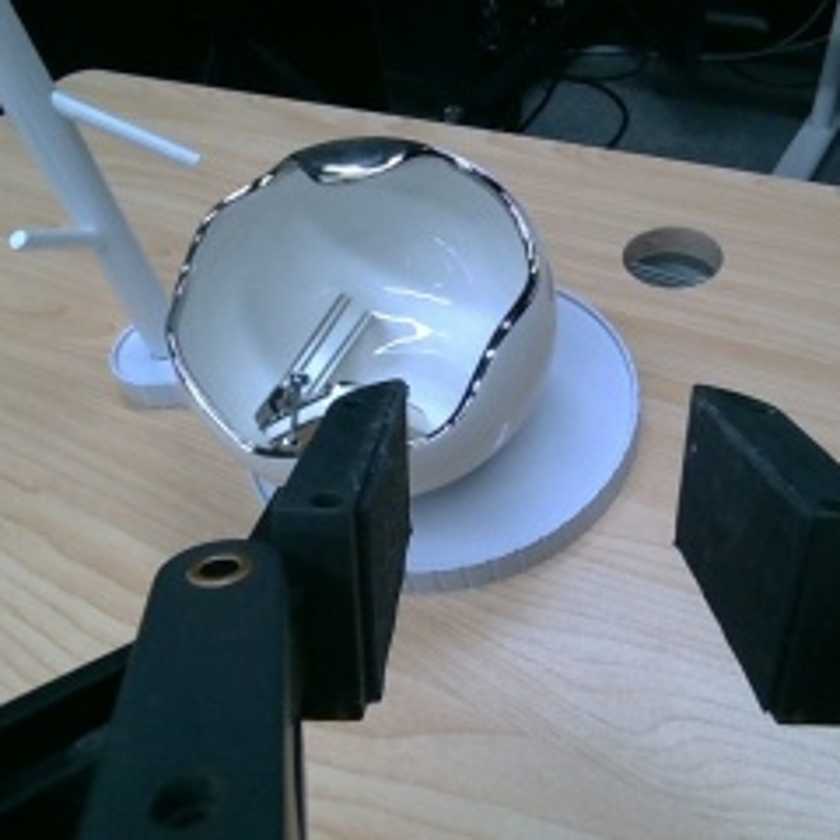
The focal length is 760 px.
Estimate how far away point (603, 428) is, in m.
0.305
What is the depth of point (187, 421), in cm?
35.6
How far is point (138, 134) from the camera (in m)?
0.288
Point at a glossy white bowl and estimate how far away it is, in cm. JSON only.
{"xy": [365, 257], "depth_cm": 32.2}
